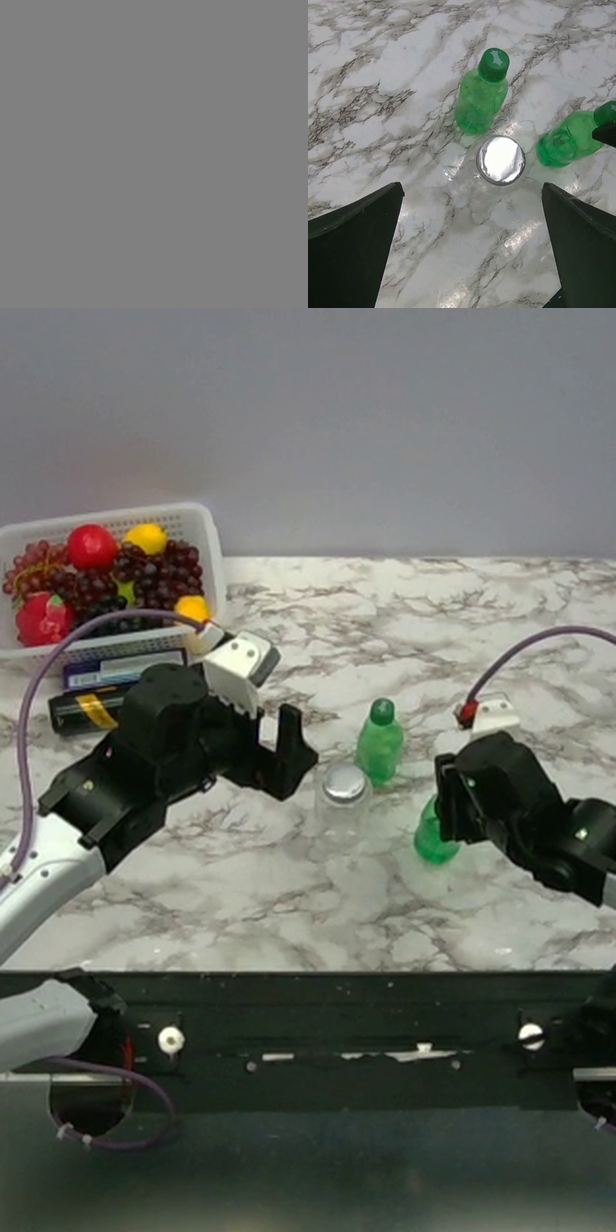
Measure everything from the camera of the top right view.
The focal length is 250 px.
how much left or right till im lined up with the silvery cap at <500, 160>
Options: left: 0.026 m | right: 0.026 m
right: 0.026 m

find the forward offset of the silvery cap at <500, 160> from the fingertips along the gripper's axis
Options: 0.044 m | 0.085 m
0.085 m

